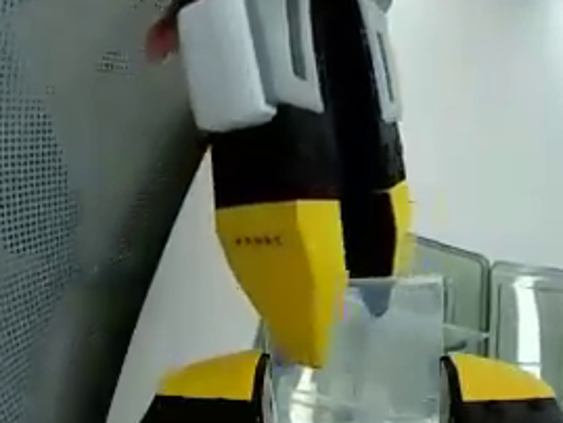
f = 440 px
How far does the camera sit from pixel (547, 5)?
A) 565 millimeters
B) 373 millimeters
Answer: A
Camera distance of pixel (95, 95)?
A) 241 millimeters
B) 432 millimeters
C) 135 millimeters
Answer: A
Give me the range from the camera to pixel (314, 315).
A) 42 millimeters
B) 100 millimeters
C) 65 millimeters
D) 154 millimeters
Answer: B
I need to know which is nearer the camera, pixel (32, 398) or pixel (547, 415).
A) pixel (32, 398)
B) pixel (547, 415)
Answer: B
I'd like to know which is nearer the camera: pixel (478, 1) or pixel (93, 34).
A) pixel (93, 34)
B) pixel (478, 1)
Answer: A
